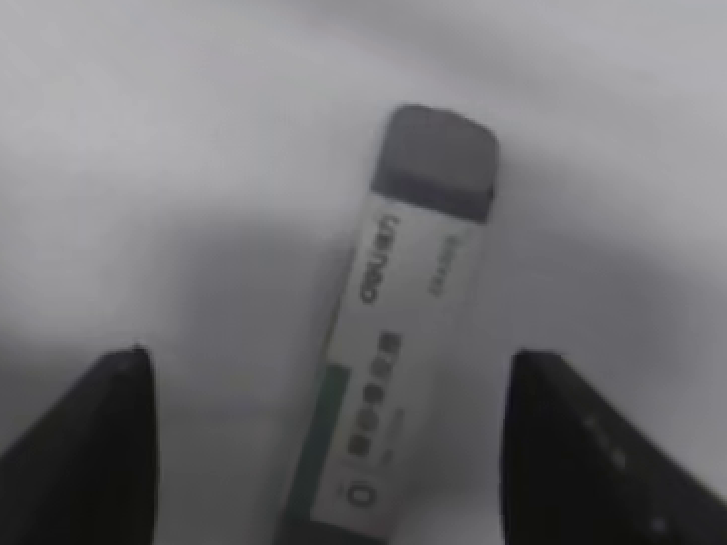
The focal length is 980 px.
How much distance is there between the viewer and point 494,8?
13.9 centimetres

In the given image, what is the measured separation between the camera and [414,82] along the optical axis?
0.141 metres

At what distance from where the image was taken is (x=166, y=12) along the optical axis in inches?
5.43

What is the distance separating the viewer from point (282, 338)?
14.6cm

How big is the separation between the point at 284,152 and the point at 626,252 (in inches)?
2.04

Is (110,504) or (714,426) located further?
(714,426)

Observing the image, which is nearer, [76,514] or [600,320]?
[76,514]

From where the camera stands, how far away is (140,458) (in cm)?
11.2

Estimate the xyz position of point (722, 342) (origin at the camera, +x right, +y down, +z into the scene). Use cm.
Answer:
(5.2, 1.0, 14.8)

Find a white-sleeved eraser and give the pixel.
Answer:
[412,336]

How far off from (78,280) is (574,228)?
7.3 centimetres

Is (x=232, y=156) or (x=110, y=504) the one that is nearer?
(x=110, y=504)

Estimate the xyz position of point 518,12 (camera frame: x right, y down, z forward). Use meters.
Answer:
(0.022, -0.037, 0.139)

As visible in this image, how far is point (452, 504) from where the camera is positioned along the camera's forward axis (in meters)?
0.150

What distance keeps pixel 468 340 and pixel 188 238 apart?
44 millimetres

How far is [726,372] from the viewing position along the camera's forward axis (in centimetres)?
14.9

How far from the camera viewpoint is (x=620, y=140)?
5.61 inches
